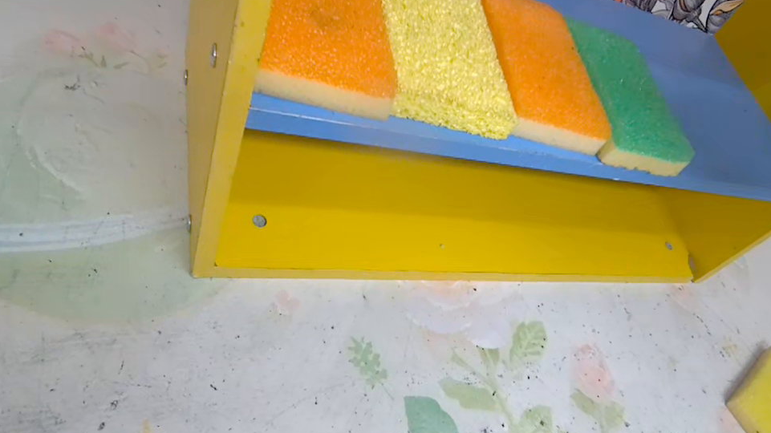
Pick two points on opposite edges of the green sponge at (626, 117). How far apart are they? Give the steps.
True span ≈ 12.2 cm
Edge pixels: (574, 20), (657, 175)
Span in pixels = √((657 - 574)² + (175 - 20)²) = 176 px
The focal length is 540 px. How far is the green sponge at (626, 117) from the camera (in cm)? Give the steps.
Depth = focal length · true span / span in pixels = 540 · 12.2 / 176 = 37.4 cm
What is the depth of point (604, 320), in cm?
49.2
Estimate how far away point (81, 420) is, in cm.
28.2
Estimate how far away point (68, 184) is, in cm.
34.2
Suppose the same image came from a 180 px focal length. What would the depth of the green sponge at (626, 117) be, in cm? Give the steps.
Depth = focal length · true span / span in pixels = 180 · 12.2 / 176 = 12.5 cm
